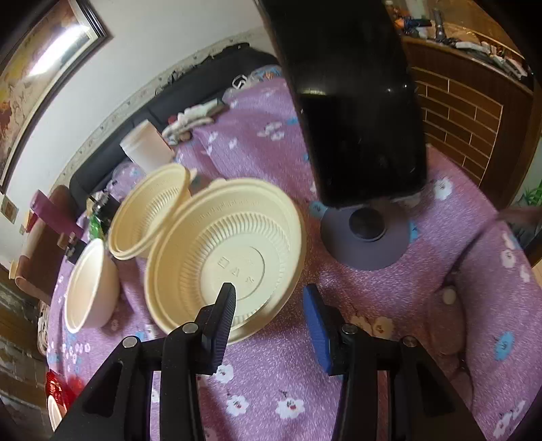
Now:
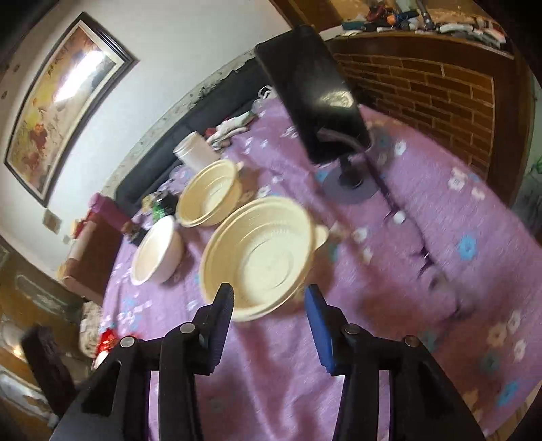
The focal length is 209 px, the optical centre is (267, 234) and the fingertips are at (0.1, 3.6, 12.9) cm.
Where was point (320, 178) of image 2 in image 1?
[317, 212]
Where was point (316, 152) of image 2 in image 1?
[334, 186]
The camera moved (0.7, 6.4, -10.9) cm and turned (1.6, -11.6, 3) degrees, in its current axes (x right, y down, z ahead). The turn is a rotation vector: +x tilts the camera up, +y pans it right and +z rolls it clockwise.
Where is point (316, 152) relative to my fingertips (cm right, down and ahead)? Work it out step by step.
Match in image 1: (334, 186)
Lens distortion: small
Corrected for the turn = (334, 186) rotated by (-1.6, 11.6, -3) degrees = (381, 183)
Shift in x = 381 - 316 = 65 px
Pixels from centre = 381 - 267 = 114 px
Depth = (focal length · move right - pixels from centre · move ahead) / shift = (209 · 0.7 - 114 · (-10.9)) / 65 = (146.3 - (-1242.6)) / 65 = 1388.9 / 65 = 21.4 cm
Right of the camera ≈ 5.4 cm
Down from the camera ≈ -9.1 cm
Offset = (right, down, depth) - fingertips = (5.4, -9.1, 21.4) - (0.1, 3.6, 12.9) = (5.3, -12.7, 8.5) cm
If I closed now, would that point be between the fingertips? no
